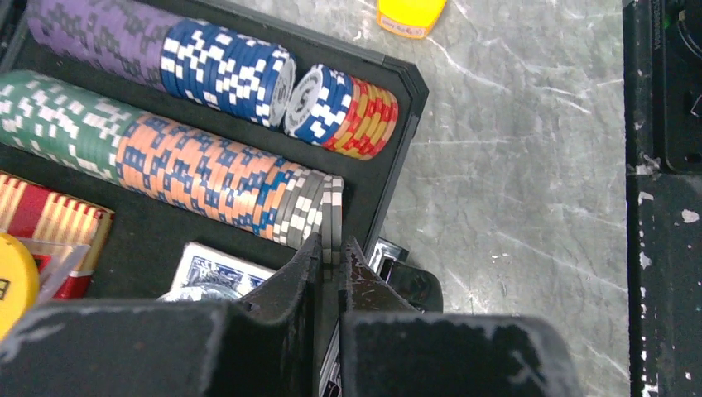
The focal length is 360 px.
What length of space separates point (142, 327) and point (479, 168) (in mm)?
226

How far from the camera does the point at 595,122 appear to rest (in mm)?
235

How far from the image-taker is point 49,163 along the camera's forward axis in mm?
175

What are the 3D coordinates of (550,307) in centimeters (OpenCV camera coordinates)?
(12.8, 6.8, 22.6)

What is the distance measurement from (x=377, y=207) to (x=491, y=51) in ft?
0.47

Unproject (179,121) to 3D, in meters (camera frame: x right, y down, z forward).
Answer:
(-0.085, -0.039, 0.177)

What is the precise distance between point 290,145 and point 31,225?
0.13 meters

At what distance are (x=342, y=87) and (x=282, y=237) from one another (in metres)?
0.08

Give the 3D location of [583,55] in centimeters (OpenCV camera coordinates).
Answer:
(15.7, -9.8, 23.8)

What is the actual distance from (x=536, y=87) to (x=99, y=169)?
25.8 cm

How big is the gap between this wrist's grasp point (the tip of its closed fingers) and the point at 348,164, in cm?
4.6

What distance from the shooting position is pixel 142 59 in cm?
16.6

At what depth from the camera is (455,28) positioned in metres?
0.24

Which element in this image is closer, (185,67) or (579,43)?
(185,67)

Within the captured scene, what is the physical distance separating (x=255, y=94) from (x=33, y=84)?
104mm

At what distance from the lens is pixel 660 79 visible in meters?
0.23

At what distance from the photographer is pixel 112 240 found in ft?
0.57

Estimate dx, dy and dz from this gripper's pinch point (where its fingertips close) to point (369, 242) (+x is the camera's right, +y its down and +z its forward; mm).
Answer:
(15, 3, 24)

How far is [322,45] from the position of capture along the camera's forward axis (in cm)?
18.1

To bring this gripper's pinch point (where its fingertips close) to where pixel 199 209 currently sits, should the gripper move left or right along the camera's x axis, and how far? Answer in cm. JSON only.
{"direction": "left", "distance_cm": 6.4}

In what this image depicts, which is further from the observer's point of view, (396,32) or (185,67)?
(396,32)

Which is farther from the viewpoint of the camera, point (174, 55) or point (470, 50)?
point (470, 50)

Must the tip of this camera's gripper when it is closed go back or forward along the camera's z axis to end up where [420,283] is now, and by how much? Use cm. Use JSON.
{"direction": "forward", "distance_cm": 4.7}

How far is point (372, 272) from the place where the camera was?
0.10 meters

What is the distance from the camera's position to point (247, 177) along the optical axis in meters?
0.16
